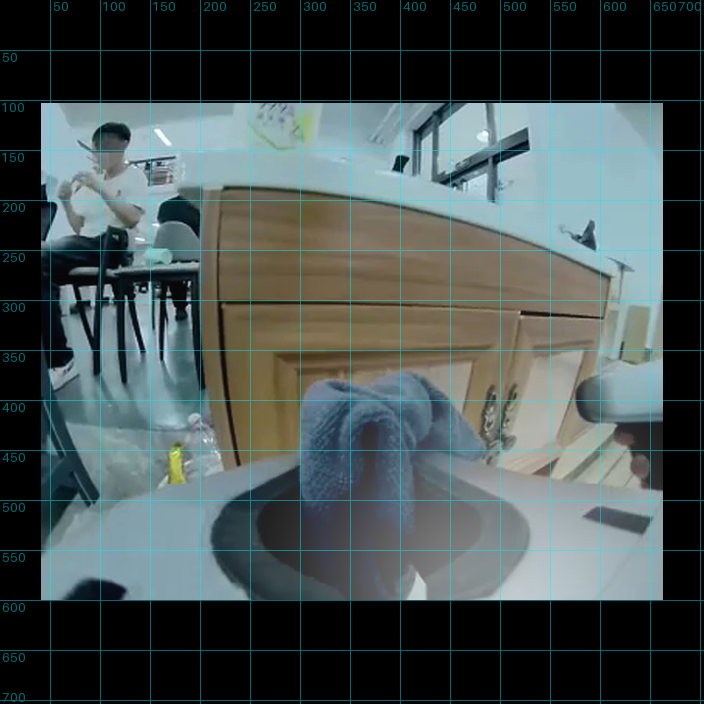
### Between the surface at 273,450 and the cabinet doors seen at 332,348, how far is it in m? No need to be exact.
approx. 0.10 meters

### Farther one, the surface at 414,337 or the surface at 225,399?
the surface at 414,337

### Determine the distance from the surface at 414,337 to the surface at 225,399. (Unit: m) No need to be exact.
approx. 0.15 meters

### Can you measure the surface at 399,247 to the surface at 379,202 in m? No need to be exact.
approx. 0.04 meters

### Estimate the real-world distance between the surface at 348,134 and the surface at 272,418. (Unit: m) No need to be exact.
approx. 6.71 meters

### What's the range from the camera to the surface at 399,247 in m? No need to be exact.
approx. 0.16 meters

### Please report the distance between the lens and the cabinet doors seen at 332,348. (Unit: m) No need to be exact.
approx. 0.17 meters

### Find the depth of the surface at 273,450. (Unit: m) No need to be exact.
approx. 0.18 meters

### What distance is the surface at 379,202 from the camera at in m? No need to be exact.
approx. 0.15 meters

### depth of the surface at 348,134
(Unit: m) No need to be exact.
approx. 4.32 meters

